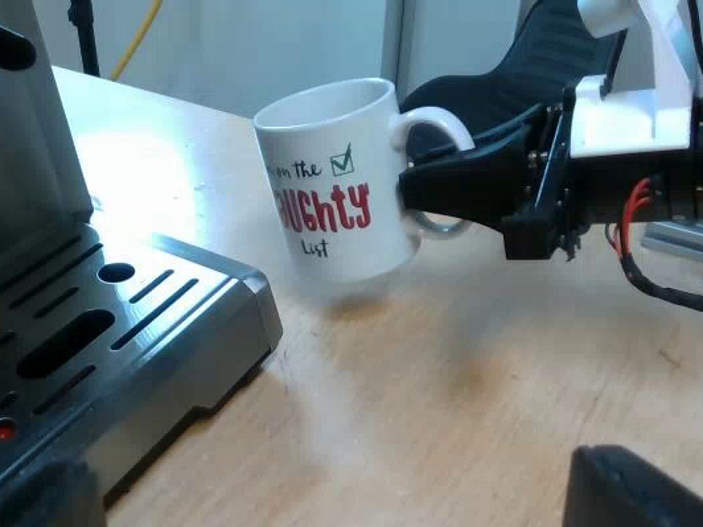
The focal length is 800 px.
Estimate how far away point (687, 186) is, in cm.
35.4
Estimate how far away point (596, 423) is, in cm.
42.0
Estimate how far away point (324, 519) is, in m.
0.37
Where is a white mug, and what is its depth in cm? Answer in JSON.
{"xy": [333, 178], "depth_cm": 42.1}
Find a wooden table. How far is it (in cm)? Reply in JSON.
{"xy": [434, 436], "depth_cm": 40.9}
